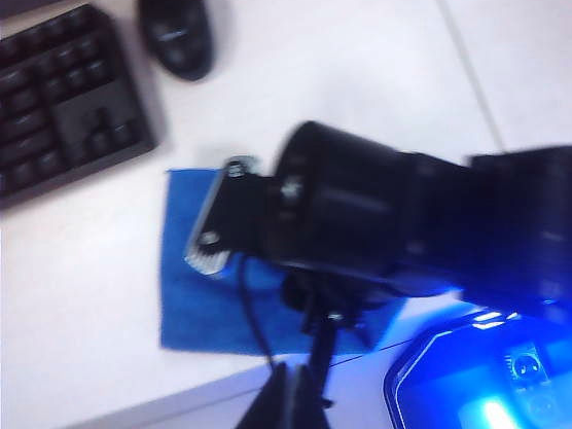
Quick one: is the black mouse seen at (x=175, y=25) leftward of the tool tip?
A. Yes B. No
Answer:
A
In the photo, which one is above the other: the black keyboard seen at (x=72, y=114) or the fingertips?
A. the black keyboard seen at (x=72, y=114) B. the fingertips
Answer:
A
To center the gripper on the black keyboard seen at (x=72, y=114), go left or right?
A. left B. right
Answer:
A
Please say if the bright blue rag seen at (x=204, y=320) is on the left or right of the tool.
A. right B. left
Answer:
B
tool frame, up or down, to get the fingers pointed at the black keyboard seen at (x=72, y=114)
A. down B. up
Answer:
A
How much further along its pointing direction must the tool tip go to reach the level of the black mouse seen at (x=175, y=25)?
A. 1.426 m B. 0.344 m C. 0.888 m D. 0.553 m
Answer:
B
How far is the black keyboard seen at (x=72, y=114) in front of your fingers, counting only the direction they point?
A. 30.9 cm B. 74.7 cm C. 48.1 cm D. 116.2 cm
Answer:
A
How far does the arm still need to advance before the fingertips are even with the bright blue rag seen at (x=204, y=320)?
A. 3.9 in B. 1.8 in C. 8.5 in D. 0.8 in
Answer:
C
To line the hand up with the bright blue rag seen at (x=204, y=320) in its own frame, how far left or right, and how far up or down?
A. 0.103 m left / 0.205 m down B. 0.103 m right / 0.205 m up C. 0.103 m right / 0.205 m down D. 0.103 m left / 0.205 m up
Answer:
A
